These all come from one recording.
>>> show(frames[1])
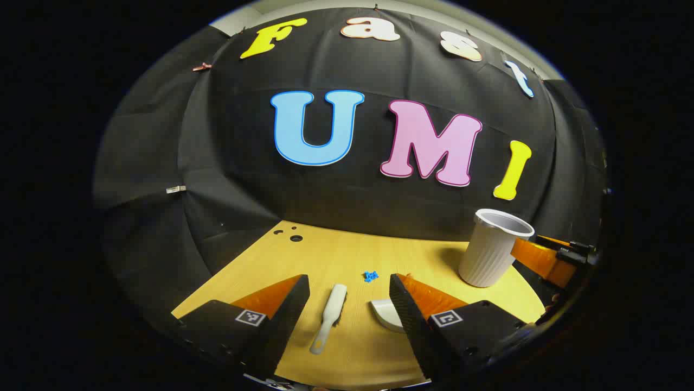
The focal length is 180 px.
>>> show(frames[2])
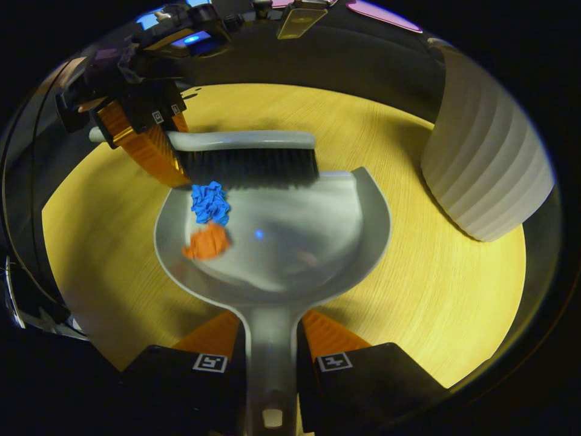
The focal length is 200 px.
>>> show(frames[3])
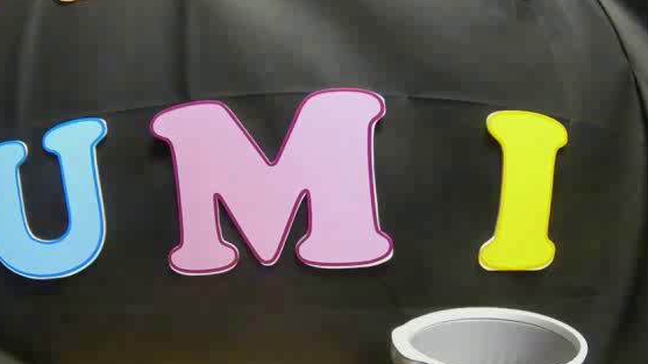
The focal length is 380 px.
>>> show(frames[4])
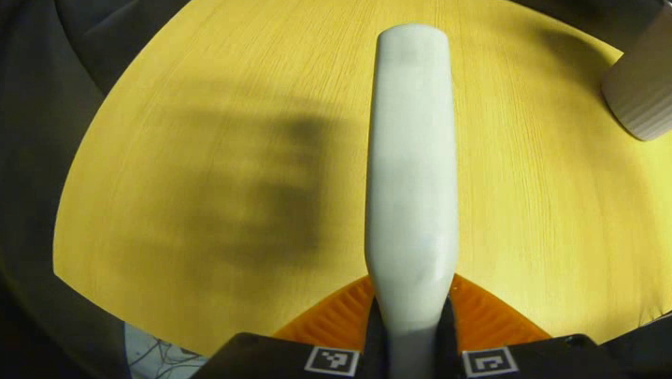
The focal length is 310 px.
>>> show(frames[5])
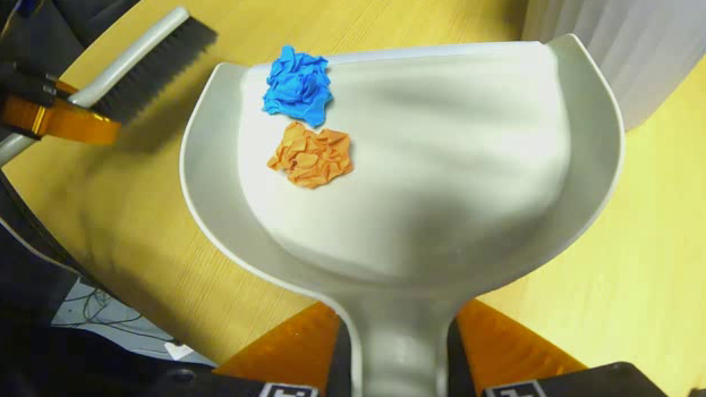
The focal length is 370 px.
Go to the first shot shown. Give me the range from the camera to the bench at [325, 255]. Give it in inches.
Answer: Approx. 22.7 inches.
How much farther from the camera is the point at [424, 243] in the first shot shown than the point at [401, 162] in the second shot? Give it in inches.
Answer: 18.7 inches.
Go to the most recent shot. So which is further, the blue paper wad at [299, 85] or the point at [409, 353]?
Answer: The blue paper wad at [299, 85].
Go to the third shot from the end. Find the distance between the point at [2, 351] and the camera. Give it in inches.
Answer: Approx. 21.0 inches.
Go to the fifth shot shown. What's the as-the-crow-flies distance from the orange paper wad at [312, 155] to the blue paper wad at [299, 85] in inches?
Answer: Approx. 1.8 inches.
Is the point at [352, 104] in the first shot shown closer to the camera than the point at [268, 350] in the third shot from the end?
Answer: Yes.
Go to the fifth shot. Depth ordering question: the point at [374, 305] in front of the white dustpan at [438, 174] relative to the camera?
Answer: Yes.
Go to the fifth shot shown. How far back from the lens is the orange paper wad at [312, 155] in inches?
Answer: Approx. 7.2 inches.
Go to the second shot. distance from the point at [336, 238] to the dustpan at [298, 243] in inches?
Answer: Approx. 1.3 inches.
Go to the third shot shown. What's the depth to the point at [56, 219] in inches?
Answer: Approx. 22.3 inches.
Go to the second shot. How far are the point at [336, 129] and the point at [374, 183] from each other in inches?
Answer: Approx. 6.5 inches.
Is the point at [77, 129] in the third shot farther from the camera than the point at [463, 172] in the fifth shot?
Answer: Yes.
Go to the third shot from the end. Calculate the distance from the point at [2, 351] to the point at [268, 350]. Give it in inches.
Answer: Approx. 25.7 inches.
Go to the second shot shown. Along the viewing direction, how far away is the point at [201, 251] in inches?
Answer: Approx. 6.2 inches.
